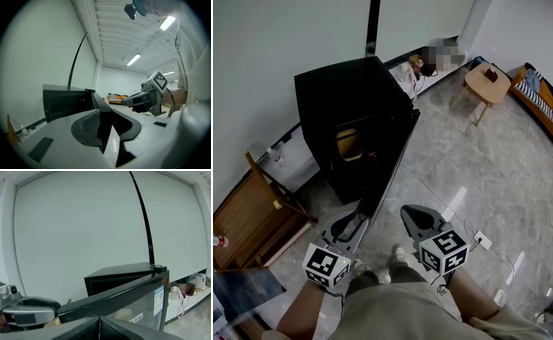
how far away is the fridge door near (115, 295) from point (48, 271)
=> 1017 mm.
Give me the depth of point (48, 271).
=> 889 mm.
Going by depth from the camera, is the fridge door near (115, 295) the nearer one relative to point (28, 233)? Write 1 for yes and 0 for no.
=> 1
